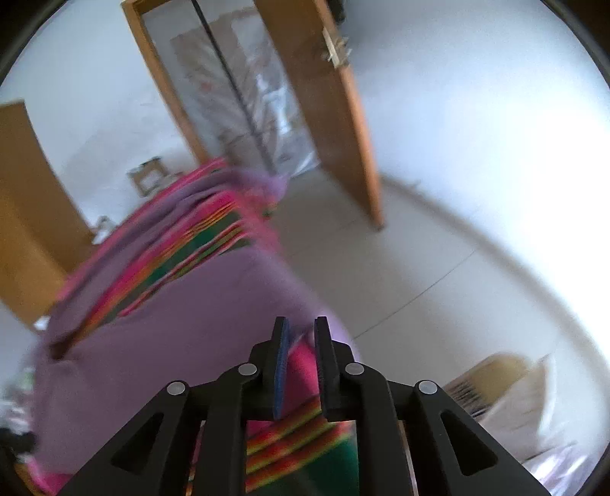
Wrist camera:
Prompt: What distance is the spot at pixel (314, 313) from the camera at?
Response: 0.164 metres

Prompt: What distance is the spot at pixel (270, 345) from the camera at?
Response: 0.098 metres

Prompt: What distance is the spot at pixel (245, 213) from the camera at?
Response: 0.312 metres

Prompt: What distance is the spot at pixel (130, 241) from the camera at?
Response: 0.393 metres

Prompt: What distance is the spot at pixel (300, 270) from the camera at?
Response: 1.213 metres

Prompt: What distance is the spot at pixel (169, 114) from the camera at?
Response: 1.086 metres

